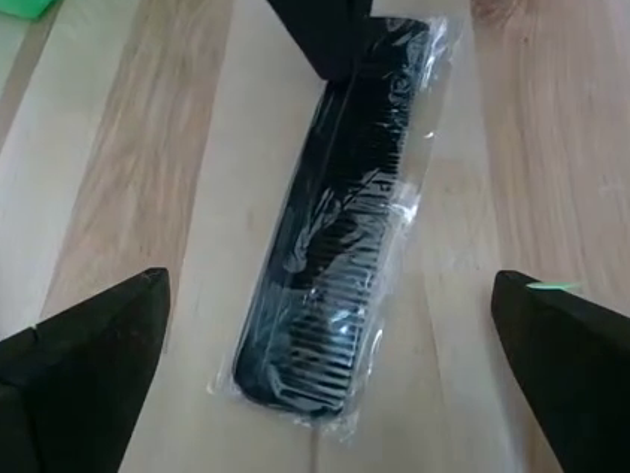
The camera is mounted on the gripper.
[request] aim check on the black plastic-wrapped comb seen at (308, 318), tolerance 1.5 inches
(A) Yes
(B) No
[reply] (A) Yes
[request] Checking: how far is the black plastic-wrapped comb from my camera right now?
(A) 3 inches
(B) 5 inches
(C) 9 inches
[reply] (B) 5 inches
